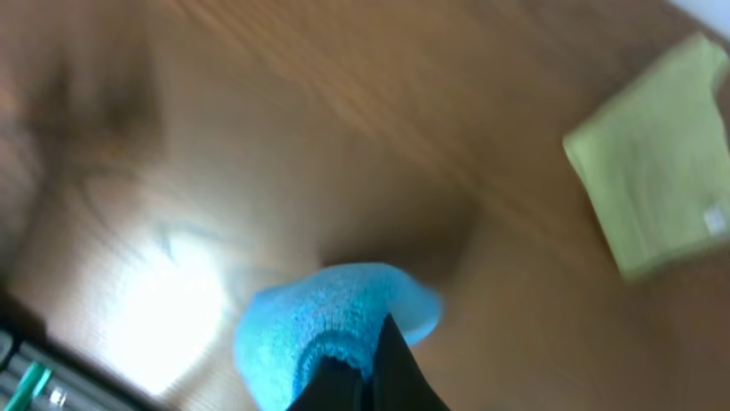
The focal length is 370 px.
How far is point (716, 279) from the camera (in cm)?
44.3
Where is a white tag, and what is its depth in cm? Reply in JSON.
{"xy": [715, 223], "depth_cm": 43.7}
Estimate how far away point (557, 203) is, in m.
0.438
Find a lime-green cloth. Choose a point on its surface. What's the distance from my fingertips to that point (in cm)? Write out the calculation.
Where the fingertips would meet: at (360, 339), depth ≈ 9.5 cm
Lime-green cloth: at (647, 150), depth ≈ 43.1 cm
Ahead = object depth - fingertip depth = 43.1 - 9.5 = 33.6 cm
Right of the fingertips ≈ 33.6 cm
Down from the fingertips ≈ -9.8 cm
Total distance = sqrt(ahead^2 + right^2 + down^2) = sqrt(33.6^2 + 33.6^2 + (-9.8)^2) = 48.5 cm
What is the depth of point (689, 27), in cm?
45.6
